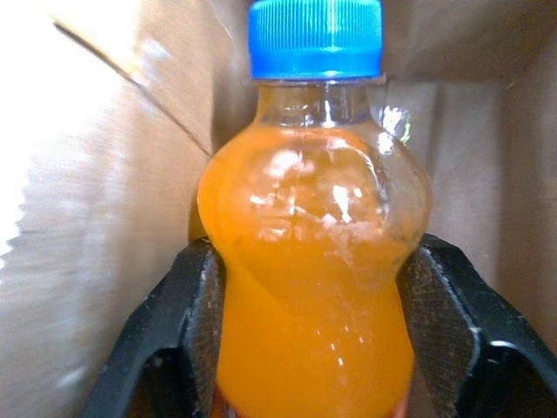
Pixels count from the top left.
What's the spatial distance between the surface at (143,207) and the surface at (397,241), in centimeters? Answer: Around 5.9 centimetres.
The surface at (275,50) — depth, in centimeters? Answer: Around 7.6 centimetres.
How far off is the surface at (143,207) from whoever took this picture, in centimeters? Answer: Around 7.9 centimetres.
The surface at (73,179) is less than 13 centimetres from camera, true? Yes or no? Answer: Yes.
